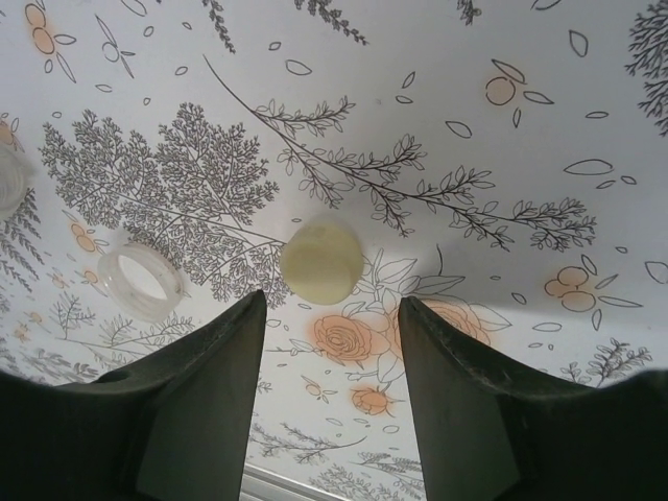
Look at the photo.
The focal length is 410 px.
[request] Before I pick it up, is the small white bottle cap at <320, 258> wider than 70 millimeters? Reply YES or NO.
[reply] NO
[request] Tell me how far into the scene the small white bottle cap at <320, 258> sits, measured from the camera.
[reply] In this image, the depth of the small white bottle cap at <320, 258> is roughly 144 millimeters.
